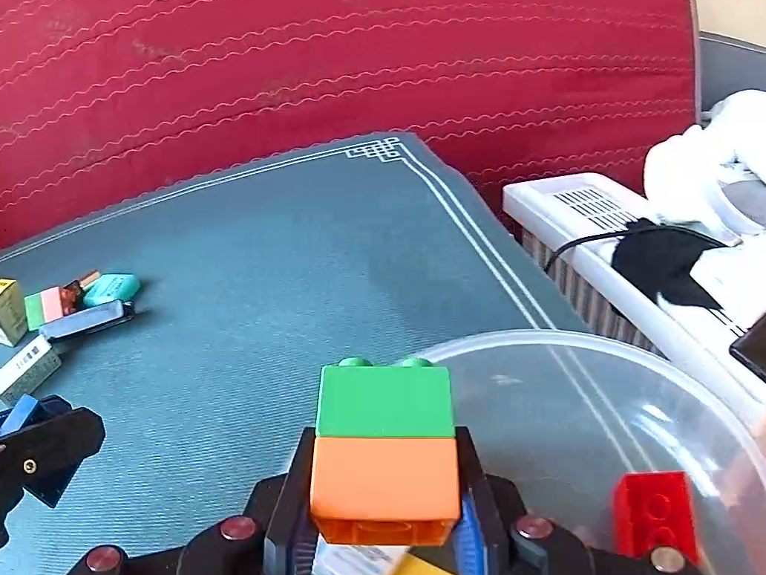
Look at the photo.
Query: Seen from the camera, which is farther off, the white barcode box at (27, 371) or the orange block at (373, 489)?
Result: the white barcode box
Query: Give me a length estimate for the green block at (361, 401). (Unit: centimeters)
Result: 3.0 centimeters
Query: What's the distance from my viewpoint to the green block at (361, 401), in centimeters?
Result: 10.3 centimeters
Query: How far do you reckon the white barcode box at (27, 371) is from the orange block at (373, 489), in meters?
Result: 0.336 meters
